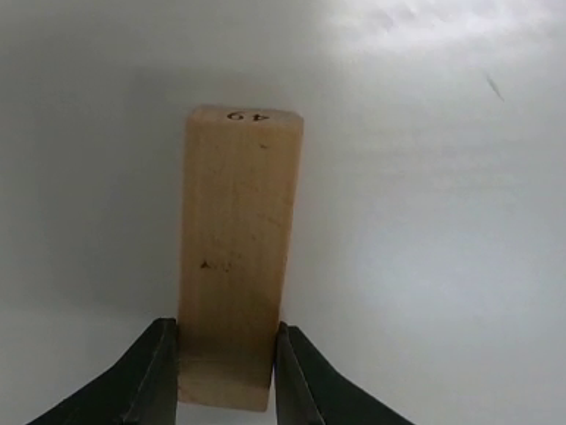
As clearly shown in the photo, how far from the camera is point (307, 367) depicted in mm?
107

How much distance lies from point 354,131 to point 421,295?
0.159 ft

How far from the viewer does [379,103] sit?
0.135m

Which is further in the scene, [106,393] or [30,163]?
[30,163]

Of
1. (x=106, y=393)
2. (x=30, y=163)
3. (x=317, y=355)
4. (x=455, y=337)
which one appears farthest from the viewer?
(x=455, y=337)

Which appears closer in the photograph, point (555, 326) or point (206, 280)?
point (206, 280)

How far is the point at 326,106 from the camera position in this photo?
0.134 meters

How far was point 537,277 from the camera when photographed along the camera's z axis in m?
0.154

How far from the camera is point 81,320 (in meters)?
0.152

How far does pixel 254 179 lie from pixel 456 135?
5.0 cm

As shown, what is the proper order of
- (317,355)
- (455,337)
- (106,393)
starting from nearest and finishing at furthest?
(106,393)
(317,355)
(455,337)

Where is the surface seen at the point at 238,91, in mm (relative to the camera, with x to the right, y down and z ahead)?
(-10, -27, 132)

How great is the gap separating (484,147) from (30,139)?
10.7 cm

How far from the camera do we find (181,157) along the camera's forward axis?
0.137 m

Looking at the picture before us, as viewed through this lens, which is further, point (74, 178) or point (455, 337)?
point (455, 337)

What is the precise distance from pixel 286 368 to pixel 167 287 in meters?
0.048

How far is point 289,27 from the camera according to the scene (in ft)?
0.418

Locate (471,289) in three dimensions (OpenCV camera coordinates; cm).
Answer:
(4.9, 2.0, 15.4)

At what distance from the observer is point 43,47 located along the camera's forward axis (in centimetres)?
12.6

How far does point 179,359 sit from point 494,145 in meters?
0.090

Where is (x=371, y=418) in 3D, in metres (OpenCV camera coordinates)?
(0.013, 0.030, 0.083)

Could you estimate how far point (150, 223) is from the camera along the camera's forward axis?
14.2 centimetres

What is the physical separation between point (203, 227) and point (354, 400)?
0.053 m
